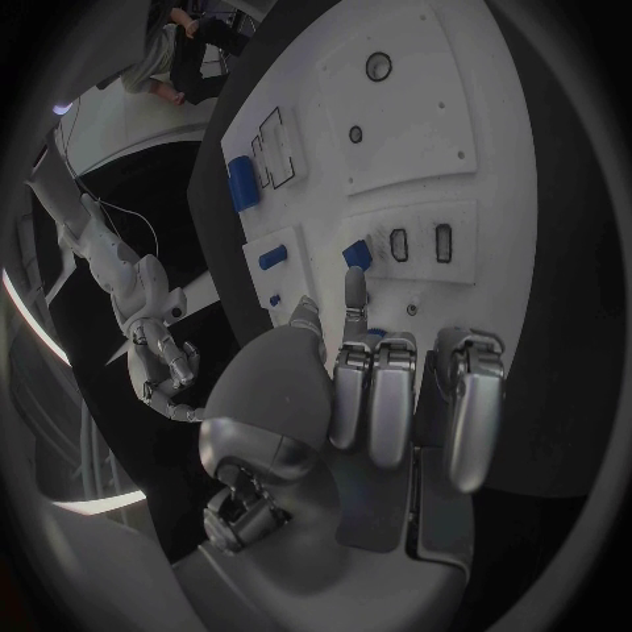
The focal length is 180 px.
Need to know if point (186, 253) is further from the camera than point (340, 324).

Yes

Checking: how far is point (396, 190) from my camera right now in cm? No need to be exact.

Approx. 12 centimetres

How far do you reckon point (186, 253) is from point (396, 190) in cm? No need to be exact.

Approx. 161 centimetres

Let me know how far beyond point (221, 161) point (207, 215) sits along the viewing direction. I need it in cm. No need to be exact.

Approx. 13 centimetres

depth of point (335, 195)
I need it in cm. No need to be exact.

Approx. 16 centimetres

